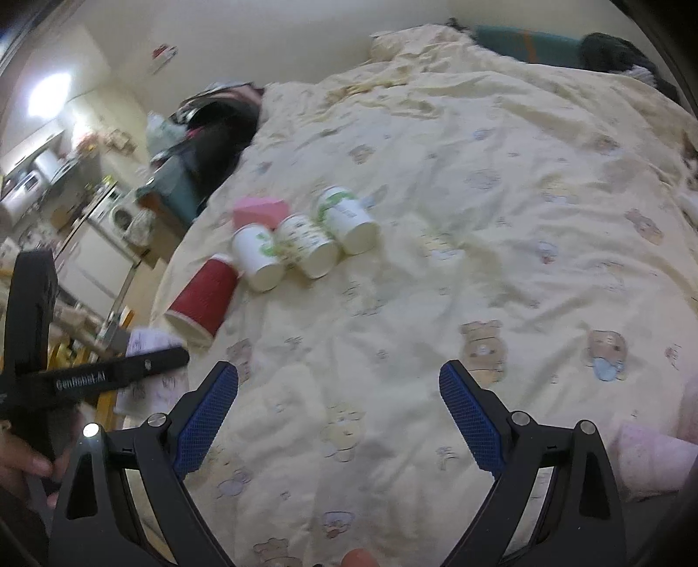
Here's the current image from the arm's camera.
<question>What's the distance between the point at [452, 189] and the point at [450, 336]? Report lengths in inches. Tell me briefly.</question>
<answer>Measured in 3D, the distance from the point at [452, 189] to the point at [450, 336] is 8.7 inches.</answer>
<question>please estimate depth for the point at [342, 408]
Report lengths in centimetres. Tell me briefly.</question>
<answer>Along the camera's viewing axis, the point at [342, 408] is 22.8 centimetres out.</answer>
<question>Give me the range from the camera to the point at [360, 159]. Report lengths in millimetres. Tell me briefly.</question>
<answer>The point at [360, 159] sits 490 millimetres from the camera.</answer>
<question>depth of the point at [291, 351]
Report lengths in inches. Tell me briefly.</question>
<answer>The depth of the point at [291, 351] is 12.2 inches.</answer>
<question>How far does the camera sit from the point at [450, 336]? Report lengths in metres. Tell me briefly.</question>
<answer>The point at [450, 336] is at a depth of 0.247 metres.</answer>
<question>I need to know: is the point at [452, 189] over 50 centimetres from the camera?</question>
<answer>no</answer>
